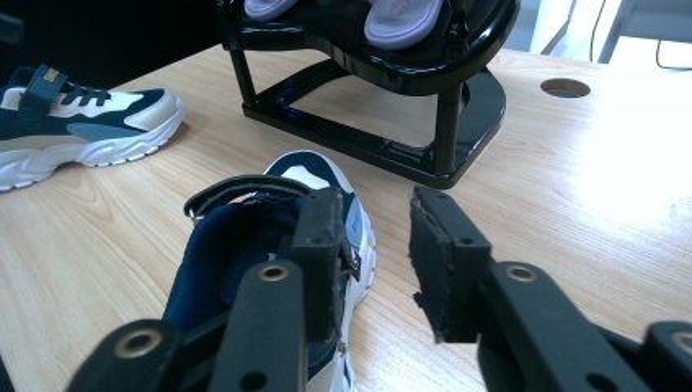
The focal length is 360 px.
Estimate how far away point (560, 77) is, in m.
0.42
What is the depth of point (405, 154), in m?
0.31
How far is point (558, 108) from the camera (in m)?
0.37
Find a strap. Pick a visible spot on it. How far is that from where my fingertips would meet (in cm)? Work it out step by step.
Where the fingertips would meet: pixel (373, 222), depth ≈ 11.2 cm
Strap: pixel (46, 82), depth ≈ 32.5 cm
Forward = object depth − fingertip depth = 32.5 − 11.2 = 21.3 cm
Right of the fingertips ≈ -28.5 cm
Down from the fingertips ≈ -11.4 cm
Total distance = √(forward² + right² + down²) = √(21.3² + (-28.5)² + (-11.4)²) = 37.4 cm
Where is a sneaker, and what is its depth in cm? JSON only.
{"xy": [67, 123], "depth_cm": 34.2}
